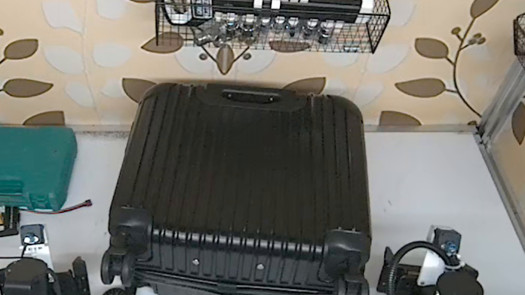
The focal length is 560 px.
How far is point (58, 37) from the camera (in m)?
1.10
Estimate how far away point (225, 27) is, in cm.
90.5
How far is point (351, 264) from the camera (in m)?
0.80
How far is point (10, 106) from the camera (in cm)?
123.0
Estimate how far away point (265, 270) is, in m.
0.82
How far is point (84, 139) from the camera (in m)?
1.22
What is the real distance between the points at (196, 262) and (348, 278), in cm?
22.0
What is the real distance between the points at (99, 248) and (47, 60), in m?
0.41
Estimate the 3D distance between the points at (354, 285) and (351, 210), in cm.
11.8
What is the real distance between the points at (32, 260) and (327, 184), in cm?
45.7
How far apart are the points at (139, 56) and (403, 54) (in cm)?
53.5
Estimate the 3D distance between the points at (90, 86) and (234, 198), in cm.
50.7
